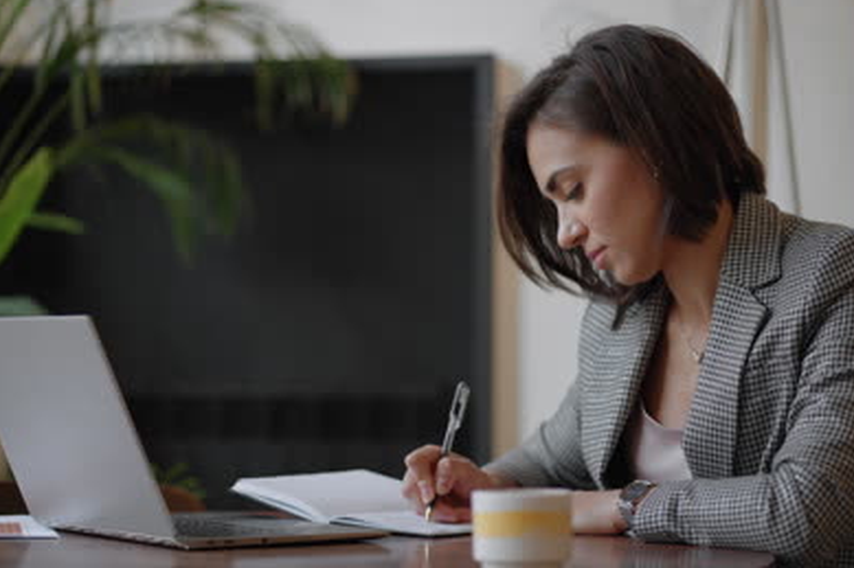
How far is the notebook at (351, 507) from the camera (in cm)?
210.7
